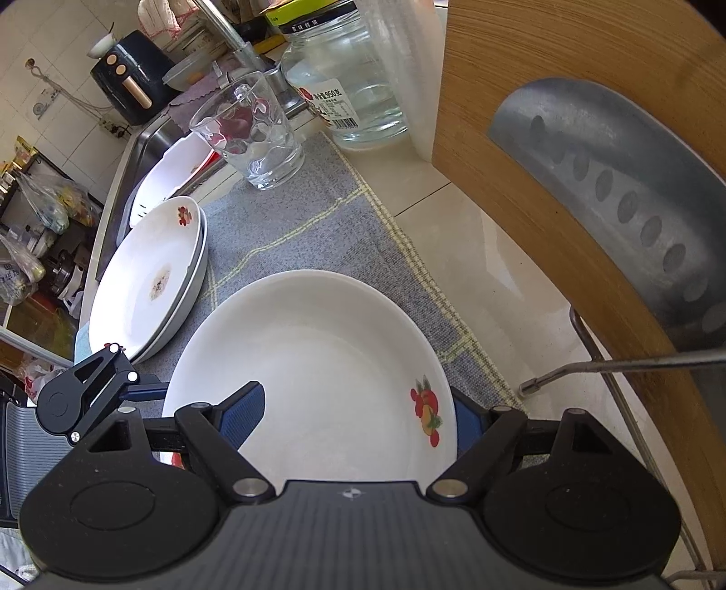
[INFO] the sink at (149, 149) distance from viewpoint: 72 cm
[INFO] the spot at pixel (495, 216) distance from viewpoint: 13 cm
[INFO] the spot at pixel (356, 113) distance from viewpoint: 24 cm
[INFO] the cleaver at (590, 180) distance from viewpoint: 8 cm
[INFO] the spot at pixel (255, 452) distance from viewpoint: 16 cm
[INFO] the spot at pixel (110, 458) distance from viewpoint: 6 cm
